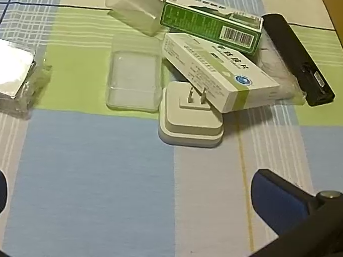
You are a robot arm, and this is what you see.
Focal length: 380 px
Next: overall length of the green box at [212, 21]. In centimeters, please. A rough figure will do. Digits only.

11

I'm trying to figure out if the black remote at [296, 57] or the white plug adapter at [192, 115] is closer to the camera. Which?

white plug adapter

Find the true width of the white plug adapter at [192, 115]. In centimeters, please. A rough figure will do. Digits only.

6

